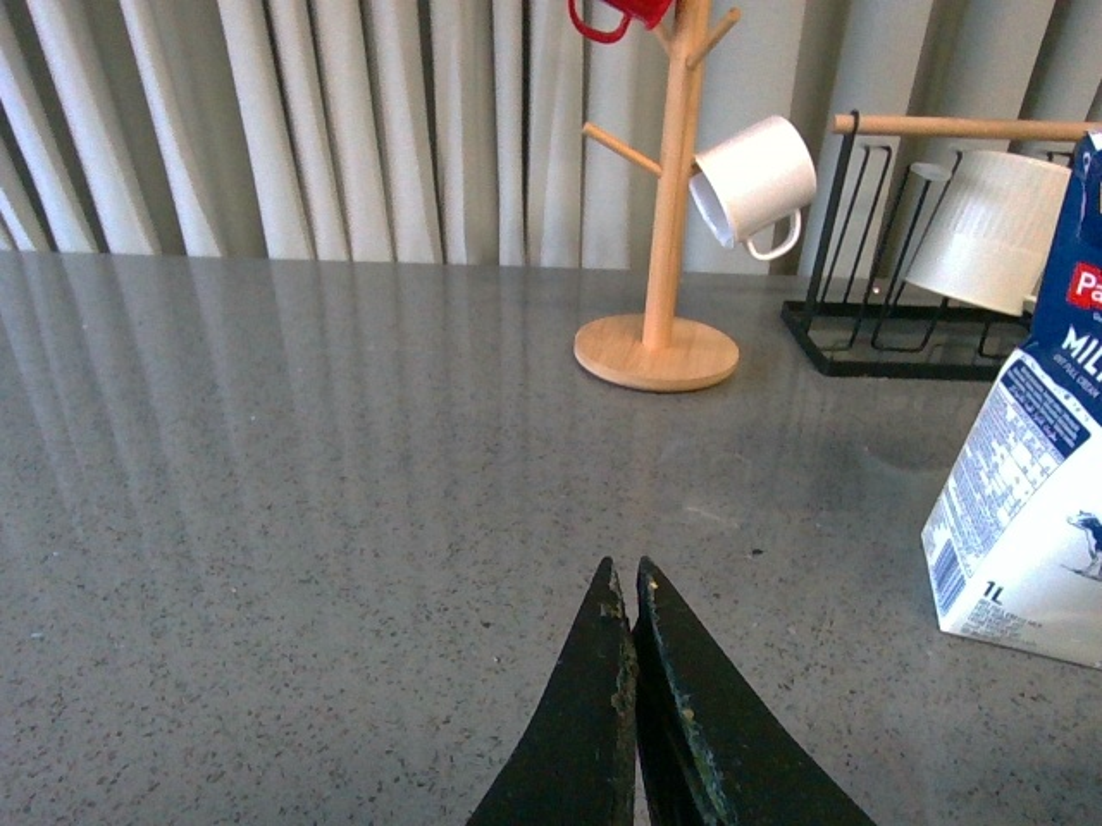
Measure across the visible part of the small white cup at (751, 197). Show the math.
Actual size: about 8.2 cm
Edges: (707, 222), (813, 164)
Apparent size = sqrt((813 - 707)^2 + (222 - 164)^2) = 121 px
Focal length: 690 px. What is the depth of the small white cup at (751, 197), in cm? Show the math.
Depth = focal length * actual size / apparent size = 690 * 8.2 / 121 = 46.8 cm
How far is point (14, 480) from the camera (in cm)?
36.9
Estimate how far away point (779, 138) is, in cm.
45.0
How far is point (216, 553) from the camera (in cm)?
32.6
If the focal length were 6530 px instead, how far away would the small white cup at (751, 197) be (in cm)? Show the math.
Depth = focal length * actual size / apparent size = 6530 * 8.2 / 121 = 442.5 cm
